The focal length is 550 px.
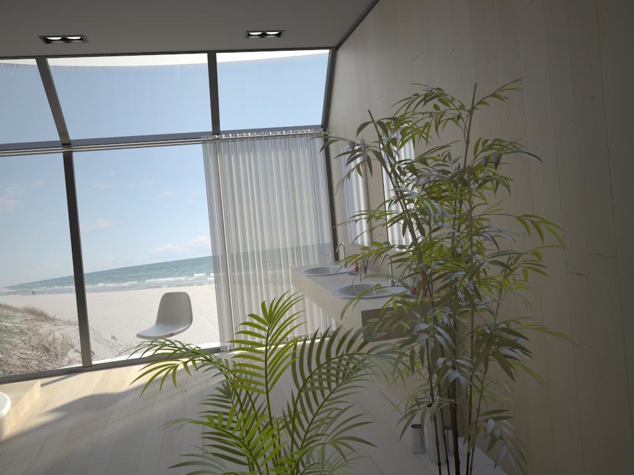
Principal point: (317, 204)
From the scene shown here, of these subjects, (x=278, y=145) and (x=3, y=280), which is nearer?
(x=278, y=145)

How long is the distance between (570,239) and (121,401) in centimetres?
351

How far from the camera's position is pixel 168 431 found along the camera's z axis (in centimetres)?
351

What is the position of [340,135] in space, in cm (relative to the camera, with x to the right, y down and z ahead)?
(22, -64, 508)

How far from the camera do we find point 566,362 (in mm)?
2109

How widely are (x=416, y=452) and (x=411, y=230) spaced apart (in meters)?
1.70

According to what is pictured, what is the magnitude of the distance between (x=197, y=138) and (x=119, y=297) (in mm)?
10845

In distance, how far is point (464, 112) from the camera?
2725 millimetres

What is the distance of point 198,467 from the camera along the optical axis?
9.74 feet

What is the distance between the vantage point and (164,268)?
49.7 feet

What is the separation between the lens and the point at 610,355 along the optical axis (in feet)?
6.14

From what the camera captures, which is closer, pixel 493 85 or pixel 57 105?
pixel 493 85

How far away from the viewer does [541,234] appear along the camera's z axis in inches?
65.1

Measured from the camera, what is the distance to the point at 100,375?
16.1 ft

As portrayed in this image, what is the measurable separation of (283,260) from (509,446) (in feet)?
10.3

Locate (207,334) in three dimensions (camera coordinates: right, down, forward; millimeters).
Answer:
(-3082, 3640, 15371)

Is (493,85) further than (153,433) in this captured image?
No

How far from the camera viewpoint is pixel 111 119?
14.9 m

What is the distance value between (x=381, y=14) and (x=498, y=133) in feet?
5.50

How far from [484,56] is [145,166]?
45.0ft

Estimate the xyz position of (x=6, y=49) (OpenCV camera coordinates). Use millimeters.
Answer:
(-2374, -1190, 4190)

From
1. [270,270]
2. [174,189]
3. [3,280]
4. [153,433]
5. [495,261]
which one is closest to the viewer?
[495,261]

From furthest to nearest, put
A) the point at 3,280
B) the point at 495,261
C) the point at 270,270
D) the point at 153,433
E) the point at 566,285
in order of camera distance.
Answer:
the point at 3,280 > the point at 270,270 > the point at 153,433 > the point at 566,285 > the point at 495,261
